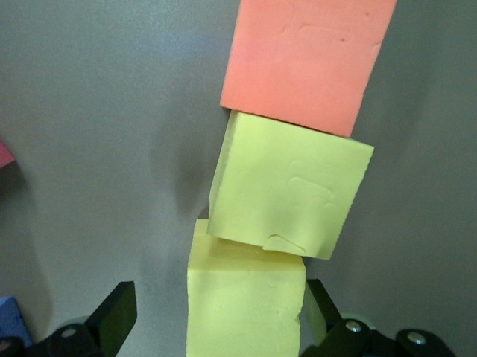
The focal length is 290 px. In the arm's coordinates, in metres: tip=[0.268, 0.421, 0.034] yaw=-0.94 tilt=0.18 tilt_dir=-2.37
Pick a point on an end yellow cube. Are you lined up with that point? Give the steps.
End yellow cube: pixel (247, 305)
Where the gripper would land: (221, 284)
Gap right in the image ≈ 0.013 m
Gap up in the image ≈ 0.004 m
Image right, in the arm's axes = (cos(yaw), sin(yaw)) = (cos(-0.94), sin(-0.94)) = (0.590, -0.808)
Image up, in the arm's axes = (-sin(yaw), cos(yaw)) = (0.808, 0.590)
Move = gap right × image right + gap up × image up = 0.013 × (0.590, -0.808) + 0.004 × (0.808, 0.590) = (0.011, -0.008) m
New position = tip + move = (0.268, 0.421) + (0.011, -0.008) = (0.279, 0.413) m
Length of the move = √(0.011² + (-0.008)²) = 0.014 m
Lined up (within 0.02 m)? 0.014 < 0.02, so yes
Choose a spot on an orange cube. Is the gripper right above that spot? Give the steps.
Orange cube: pixel (305, 63)
Where the gripper would land: (221, 284)
Gap right in the image ≈ 0.037 m
Gap up in the image ≈ 0.115 m
Image right, in the arm's axes = (cos(yaw), sin(yaw)) = (cos(-0.94), sin(-0.94)) = (0.590, -0.808)
Image up, in the arm's axes = (-sin(yaw), cos(yaw)) = (0.808, 0.590)
Move = gap right × image right + gap up × image up = 0.037 × (0.590, -0.808) + 0.115 × (0.808, 0.590) = (0.115, 0.038) m
New position = tip + move = (0.268, 0.421) + (0.115, 0.038) = (0.383, 0.459) m
Length of the move = √(0.115² + 0.038²) = 0.121 m
Lined up (within 0.02 m)? 0.121 ≥ 0.02, so no
